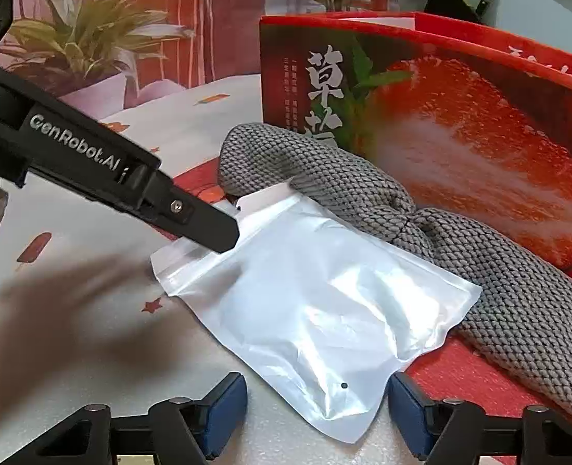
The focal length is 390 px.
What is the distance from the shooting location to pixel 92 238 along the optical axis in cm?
26.4

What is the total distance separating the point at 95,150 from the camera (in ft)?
0.354

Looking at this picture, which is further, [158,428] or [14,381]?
[14,381]

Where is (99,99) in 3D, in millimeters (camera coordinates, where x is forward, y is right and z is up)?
(473, -257, 191)

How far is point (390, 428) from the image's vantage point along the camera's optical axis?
140 millimetres

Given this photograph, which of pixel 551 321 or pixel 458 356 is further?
pixel 458 356

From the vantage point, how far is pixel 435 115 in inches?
7.22

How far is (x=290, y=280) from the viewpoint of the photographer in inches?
7.68

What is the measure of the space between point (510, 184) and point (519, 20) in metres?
0.824

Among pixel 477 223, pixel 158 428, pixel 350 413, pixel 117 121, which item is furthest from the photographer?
pixel 117 121

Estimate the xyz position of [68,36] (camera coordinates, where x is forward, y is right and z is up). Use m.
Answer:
(0.397, -0.280, 0.262)

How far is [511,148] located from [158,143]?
339 millimetres

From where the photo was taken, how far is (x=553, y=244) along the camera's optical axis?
6.39 inches

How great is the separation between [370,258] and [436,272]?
1.38 inches

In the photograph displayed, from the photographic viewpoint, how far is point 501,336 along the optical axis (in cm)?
15.5

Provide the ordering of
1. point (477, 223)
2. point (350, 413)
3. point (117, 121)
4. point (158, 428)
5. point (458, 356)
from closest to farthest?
point (158, 428) < point (350, 413) < point (458, 356) < point (477, 223) < point (117, 121)

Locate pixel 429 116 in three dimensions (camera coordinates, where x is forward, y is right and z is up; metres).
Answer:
(0.186, 0.073, 0.062)

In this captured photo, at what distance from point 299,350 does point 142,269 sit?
0.396 feet

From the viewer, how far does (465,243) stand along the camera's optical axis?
7.33 inches

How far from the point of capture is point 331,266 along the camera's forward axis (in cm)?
19.7

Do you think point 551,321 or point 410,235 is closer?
point 551,321

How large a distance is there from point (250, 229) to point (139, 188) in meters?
0.112

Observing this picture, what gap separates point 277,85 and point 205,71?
1.252ft
